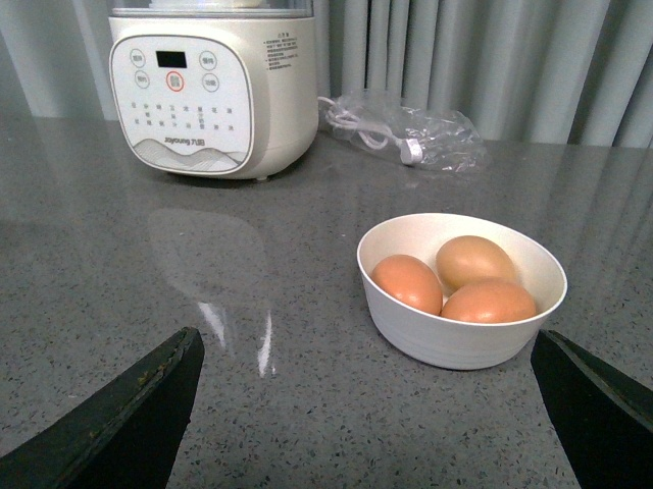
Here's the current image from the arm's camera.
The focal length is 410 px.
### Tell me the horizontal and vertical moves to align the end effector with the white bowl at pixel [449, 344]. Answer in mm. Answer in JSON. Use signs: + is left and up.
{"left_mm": -54, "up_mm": -76}

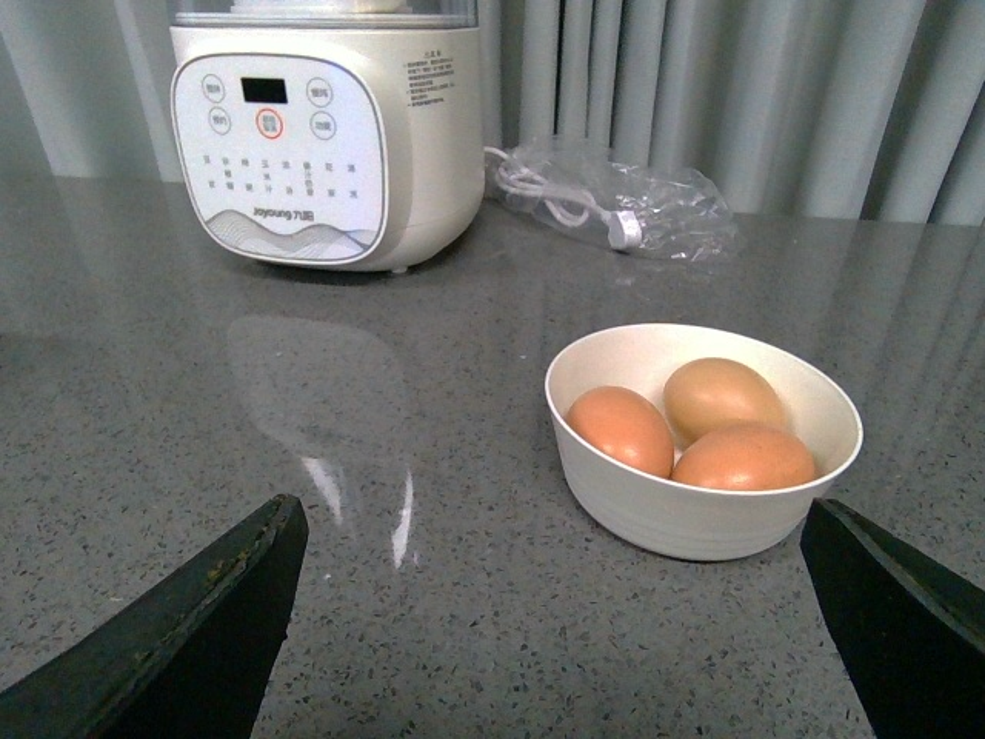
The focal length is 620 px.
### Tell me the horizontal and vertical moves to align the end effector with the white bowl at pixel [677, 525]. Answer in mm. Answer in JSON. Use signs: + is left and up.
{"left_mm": -55, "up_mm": -79}

